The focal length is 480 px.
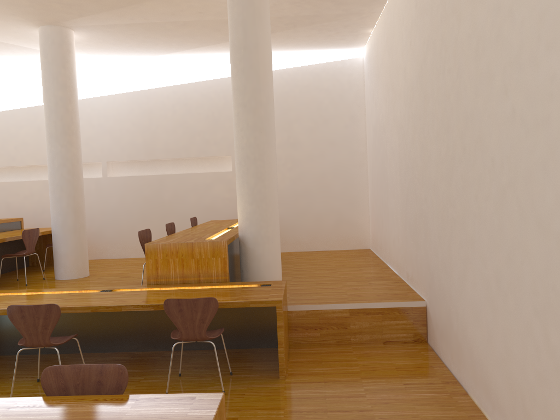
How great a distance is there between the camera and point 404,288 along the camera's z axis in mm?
4879

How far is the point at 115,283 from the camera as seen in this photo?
19.4 feet

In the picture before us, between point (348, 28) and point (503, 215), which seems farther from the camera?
point (348, 28)

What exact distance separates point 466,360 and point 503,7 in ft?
7.27

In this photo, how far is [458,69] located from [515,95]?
3.04 feet

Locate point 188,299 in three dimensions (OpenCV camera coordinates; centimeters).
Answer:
(-64, 62, 339)

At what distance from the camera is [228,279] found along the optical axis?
4.42m

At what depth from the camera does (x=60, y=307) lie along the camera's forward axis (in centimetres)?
371

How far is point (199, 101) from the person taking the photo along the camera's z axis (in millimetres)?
8017

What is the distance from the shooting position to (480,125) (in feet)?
9.30

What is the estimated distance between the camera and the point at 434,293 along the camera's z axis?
13.3ft

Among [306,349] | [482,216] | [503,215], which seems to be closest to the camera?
[503,215]

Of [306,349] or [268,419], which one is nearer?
[268,419]

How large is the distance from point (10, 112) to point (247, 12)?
18.0 feet

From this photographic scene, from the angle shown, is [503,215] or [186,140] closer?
[503,215]

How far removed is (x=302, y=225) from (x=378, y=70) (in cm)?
279

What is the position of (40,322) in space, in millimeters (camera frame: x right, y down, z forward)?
(-1690, 794, 3426)

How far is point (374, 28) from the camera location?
21.8 ft

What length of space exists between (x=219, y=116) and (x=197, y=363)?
4.88 meters

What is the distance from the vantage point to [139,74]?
26.8 ft

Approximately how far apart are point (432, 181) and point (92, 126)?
616cm

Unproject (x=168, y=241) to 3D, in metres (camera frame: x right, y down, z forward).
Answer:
(-1.05, 0.30, 4.57)

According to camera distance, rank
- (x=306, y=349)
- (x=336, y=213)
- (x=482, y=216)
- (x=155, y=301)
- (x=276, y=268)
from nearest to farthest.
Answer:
1. (x=482, y=216)
2. (x=155, y=301)
3. (x=306, y=349)
4. (x=276, y=268)
5. (x=336, y=213)
